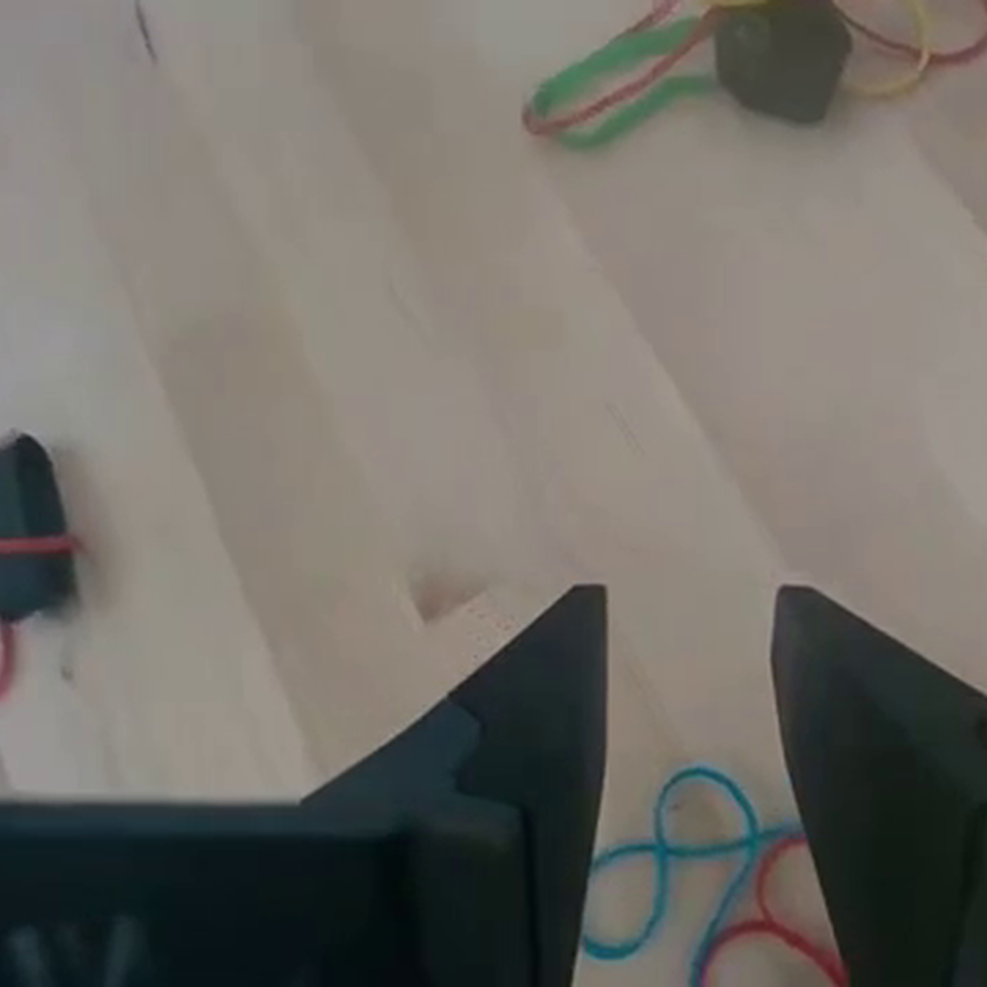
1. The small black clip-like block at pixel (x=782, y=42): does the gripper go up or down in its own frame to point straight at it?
up
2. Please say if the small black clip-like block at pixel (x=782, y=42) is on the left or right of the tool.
right
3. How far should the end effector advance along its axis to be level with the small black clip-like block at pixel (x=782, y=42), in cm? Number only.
17.5
